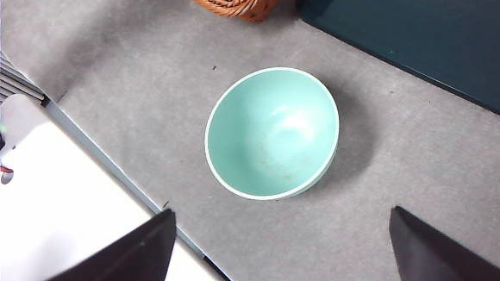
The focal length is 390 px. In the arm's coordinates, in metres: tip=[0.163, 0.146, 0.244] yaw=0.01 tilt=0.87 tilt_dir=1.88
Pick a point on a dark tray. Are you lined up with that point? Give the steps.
Dark tray: pixel (439, 9)
Going straight down, the gripper lands at: (374, 278)
Gap right in the picture ≈ 0.086 m
Gap up in the picture ≈ 0.242 m
Picture right, in the arm's axes = (cos(yaw), sin(yaw)) = (cos(0.01), sin(0.01)) = (1.000, 0.010)
Picture up, in the arm's axes = (-sin(yaw), cos(yaw)) = (-0.010, 1.000)
Move = gap right × picture right + gap up × picture up = 0.086 × (1.000, 0.010) + 0.242 × (-0.010, 1.000) = (0.084, 0.243) m
New position = tip + move = (0.163, 0.146) + (0.084, 0.243) = (0.247, 0.389) m
Distance to move = √(0.084² + 0.243²) = 0.257 m
Lined up (within 0.02 m)? 0.257 ≥ 0.02, so no
